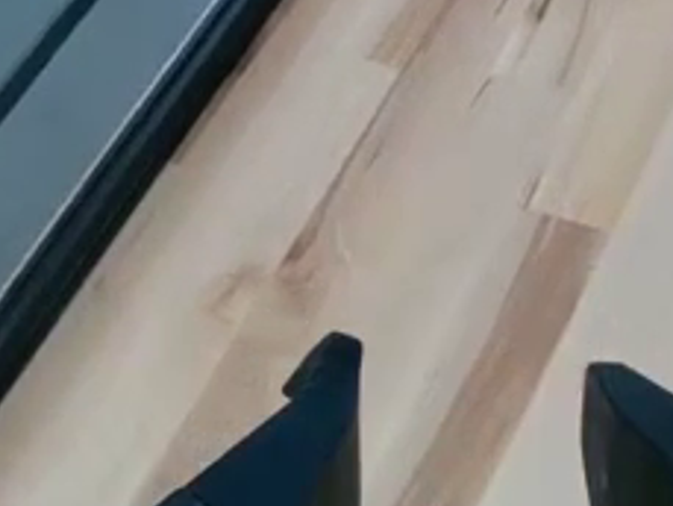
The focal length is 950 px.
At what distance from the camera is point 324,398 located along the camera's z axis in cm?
9.6

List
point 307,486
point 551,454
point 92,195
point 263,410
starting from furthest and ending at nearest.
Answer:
point 92,195 > point 263,410 > point 551,454 > point 307,486

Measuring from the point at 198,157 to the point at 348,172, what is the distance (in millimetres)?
86

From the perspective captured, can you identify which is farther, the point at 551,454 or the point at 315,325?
the point at 315,325

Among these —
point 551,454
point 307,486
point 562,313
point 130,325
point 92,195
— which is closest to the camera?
point 307,486

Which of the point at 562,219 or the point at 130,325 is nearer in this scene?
the point at 562,219

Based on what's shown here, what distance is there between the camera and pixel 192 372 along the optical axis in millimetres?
411

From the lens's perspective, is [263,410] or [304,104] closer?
[263,410]

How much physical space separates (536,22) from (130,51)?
5.329ft

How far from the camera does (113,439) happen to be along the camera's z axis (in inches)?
16.09

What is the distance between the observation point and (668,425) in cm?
8.6

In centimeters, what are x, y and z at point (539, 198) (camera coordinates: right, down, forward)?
(8.5, -2.3, 39.1)

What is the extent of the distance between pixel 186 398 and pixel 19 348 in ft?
0.31

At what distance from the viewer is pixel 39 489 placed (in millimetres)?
409

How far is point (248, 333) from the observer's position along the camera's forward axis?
411 millimetres

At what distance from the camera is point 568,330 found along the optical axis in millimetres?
354

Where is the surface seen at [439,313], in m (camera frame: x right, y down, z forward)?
(0.042, 0.024, 0.381)

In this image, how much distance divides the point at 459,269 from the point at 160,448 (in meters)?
0.14

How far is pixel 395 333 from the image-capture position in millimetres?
384

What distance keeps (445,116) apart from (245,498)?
374 mm

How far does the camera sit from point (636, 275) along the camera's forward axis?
0.36 m

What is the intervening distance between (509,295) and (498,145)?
0.249 feet

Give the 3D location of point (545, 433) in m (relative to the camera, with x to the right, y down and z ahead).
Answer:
(0.075, 0.065, 0.337)
